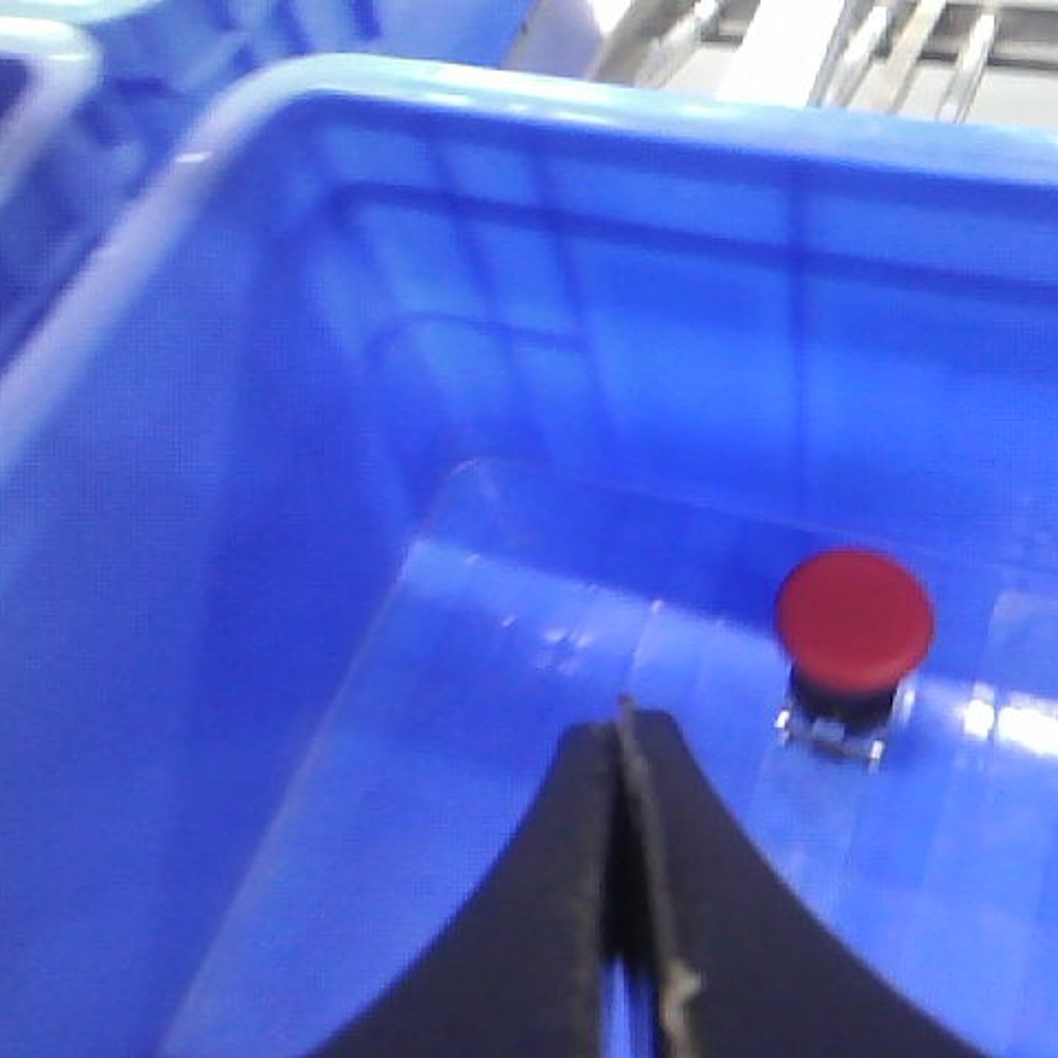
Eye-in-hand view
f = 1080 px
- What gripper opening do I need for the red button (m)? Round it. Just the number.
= 0.04
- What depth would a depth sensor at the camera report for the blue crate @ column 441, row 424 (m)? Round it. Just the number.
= 0.38
